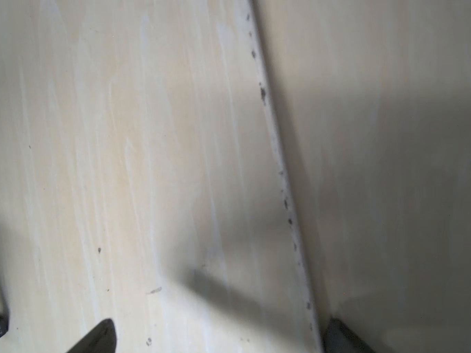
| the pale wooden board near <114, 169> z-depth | 13.3 centimeters |
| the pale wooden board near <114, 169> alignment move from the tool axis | 6.3 centimeters left; 4.4 centimeters up |
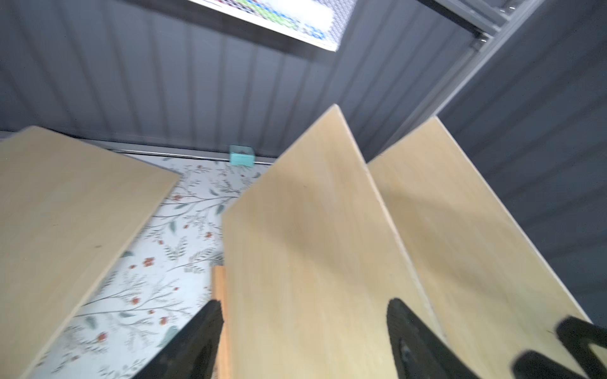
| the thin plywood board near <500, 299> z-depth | 26.7 centimeters |
